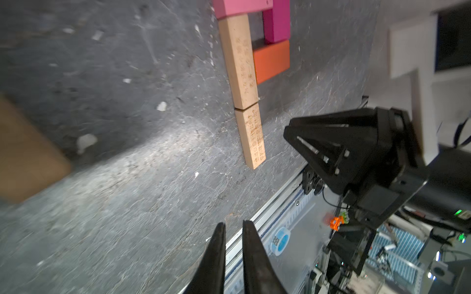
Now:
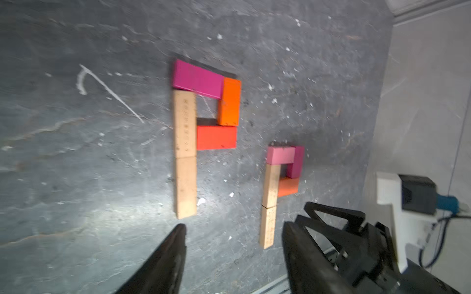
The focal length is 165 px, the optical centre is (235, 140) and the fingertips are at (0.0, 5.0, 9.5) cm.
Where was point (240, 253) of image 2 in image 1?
[224, 184]
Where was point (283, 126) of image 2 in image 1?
out of view
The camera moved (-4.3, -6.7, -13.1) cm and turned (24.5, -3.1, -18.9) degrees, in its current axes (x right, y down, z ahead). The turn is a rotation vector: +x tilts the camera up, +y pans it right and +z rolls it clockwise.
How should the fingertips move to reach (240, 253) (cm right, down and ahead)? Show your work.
Match in image 1: (224, 184)
Lens distortion: small
Corrected for the turn = (224, 184) rotated by (-24.5, 3.1, 18.9) degrees = (201, 267)
Disparity in x = 201 − 240 = -39 px
Pixels from centre = 201 − 235 = -34 px
Depth = (focal length × move right − pixels from centre × move ahead) ÷ disparity = (165 × (-4.3) − (-34) × (-13.1)) ÷ (-39) = (-709.5 − 445.4) ÷ (-39) = -1154.9 ÷ (-39) = 29.6 cm
Right of the camera ≈ 1.0 cm
Down from the camera ≈ 19.0 cm
From the fingertips = (right, down, depth) − fingertips = (1.0, 19.0, 29.6) − (0.0, 5.0, 9.5) = (1.0, 14.0, 20.1) cm
If I closed now, would that point be between the fingertips? no
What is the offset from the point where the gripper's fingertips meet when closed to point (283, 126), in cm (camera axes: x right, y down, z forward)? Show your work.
Match in image 1: out of view, so can't triangulate
Estimated depth ≈ 31.3 cm
Right of the camera ≈ 9.2 cm
Down from the camera ≈ -2.5 cm
From the fingertips = (right, down, depth) − fingertips = (9.2, -2.5, 31.3) − (0.0, 5.0, 9.5) = (9.2, -7.5, 21.8) cm
If I closed now, would that point be between the fingertips? no
